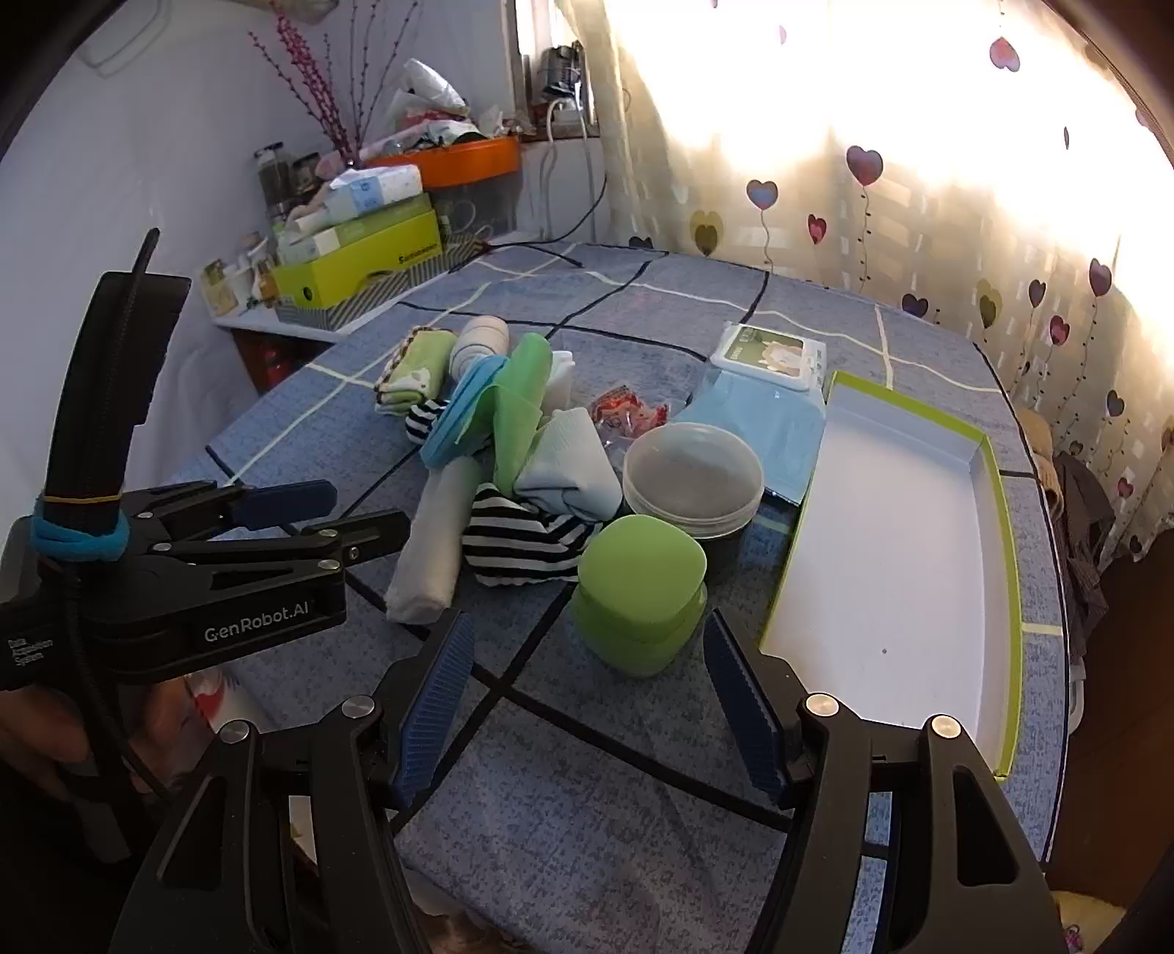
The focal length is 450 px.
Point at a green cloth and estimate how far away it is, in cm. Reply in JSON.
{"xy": [507, 409], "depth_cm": 23.0}
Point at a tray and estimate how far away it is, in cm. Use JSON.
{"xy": [894, 614], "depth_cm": 20.6}
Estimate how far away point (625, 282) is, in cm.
53.2
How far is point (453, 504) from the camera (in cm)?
25.0
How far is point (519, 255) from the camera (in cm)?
64.5
